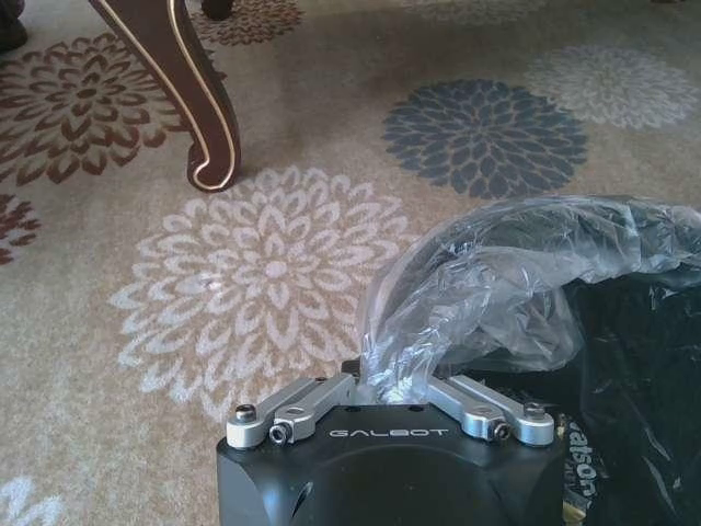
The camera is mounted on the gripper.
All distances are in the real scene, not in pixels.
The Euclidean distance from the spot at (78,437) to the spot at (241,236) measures 0.333 metres.
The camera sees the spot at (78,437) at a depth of 0.483 metres.
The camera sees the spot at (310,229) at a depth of 0.672 metres.
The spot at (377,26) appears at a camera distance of 1.103 metres.
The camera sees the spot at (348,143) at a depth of 0.804 metres.
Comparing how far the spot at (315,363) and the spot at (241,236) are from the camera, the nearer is the spot at (315,363).
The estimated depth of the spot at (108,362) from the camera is 0.540 metres.
